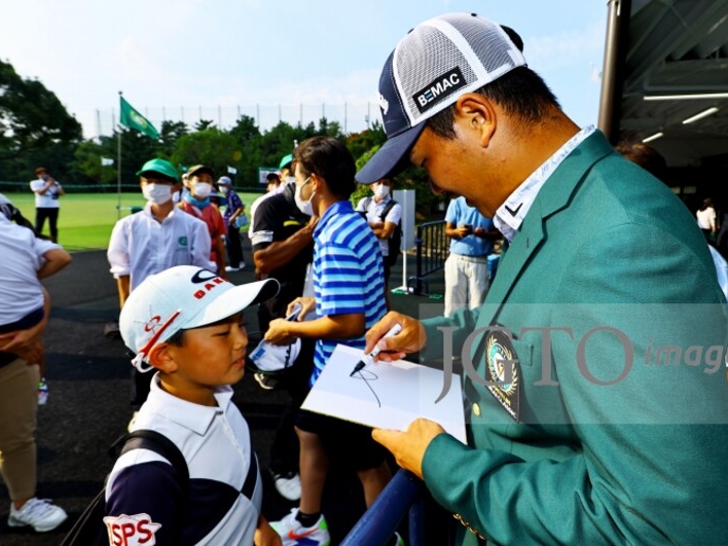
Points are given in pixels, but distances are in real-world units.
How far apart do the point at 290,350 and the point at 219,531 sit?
133 cm

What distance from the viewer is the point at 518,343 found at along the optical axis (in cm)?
94

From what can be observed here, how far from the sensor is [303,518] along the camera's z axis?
269cm

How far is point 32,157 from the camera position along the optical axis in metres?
50.9

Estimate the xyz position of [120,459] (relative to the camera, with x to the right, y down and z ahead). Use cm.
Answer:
(-70, 54, 135)

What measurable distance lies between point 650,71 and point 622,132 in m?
7.58

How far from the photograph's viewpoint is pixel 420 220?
21941 mm

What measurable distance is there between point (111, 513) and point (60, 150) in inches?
2579

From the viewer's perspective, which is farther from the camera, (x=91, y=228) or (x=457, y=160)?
(x=91, y=228)

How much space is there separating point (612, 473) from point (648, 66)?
1105cm

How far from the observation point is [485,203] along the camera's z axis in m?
1.19

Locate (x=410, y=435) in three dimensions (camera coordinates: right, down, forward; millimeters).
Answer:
(114, 392, 1098)

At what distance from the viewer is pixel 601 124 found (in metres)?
5.43

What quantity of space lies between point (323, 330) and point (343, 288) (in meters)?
0.23

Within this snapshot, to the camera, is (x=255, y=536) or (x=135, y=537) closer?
(x=135, y=537)

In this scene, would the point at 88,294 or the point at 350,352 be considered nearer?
the point at 350,352

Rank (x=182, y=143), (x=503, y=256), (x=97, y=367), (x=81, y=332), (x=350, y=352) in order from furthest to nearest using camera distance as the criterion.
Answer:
(x=182, y=143)
(x=81, y=332)
(x=97, y=367)
(x=350, y=352)
(x=503, y=256)

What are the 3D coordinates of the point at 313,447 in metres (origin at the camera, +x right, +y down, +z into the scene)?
(-0.28, 0.98, 2.57)

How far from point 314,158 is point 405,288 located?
6.83 meters

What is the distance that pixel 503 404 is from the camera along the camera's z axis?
3.39 ft

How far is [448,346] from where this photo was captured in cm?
154

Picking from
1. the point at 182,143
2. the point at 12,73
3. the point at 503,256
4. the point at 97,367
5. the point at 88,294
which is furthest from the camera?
the point at 182,143

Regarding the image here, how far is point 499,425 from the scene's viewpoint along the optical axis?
1.07 meters
